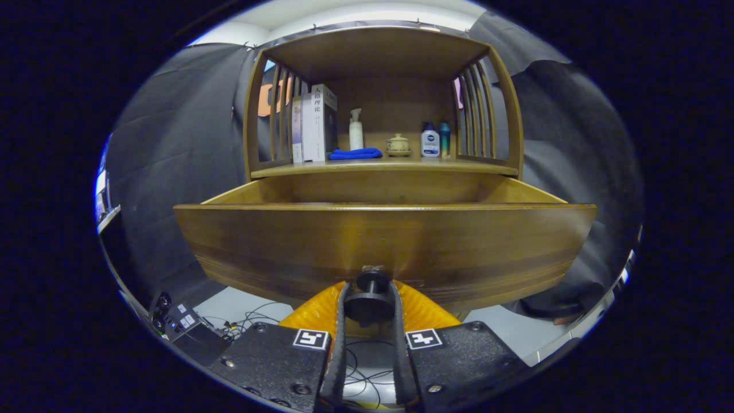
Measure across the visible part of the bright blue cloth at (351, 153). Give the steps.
Actual size ≈ 14.4 cm
Edge pixels: (330, 154), (382, 153)
Apparent size = √((382 − 330)² + (154 − 153)²) = 52 px
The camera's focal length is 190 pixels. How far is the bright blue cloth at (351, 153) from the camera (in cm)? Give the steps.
Distance = focal length × actual size ÷ apparent size = 190 × 14.4 ÷ 52 = 52.6 cm
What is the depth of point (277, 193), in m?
0.379
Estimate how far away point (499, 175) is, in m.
0.301
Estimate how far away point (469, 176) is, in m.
0.376
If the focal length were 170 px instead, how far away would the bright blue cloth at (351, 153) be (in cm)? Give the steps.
Distance = focal length × actual size ÷ apparent size = 170 × 14.4 ÷ 52 = 47.1 cm
